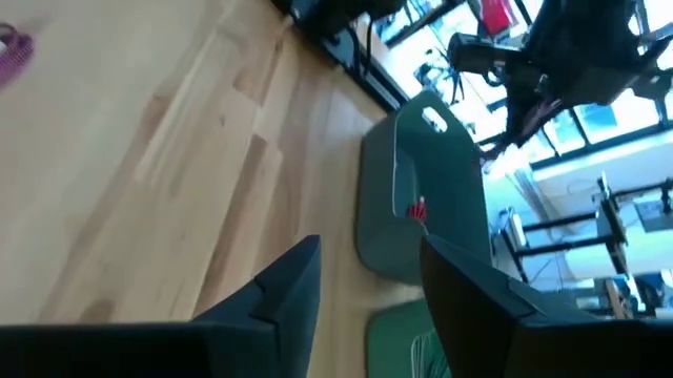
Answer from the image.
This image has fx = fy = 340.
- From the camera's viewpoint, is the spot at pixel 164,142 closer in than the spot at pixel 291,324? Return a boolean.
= False
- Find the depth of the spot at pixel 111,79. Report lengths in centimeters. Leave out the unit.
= 28.9
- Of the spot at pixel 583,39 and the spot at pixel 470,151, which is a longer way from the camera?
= spot at pixel 470,151
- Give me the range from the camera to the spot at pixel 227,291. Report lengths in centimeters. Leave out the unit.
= 31.1
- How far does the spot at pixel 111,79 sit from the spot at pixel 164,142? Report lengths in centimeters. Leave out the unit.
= 6.6
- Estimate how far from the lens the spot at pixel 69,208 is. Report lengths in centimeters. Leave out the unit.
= 24.1
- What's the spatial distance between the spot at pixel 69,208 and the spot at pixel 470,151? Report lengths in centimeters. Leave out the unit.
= 54.6
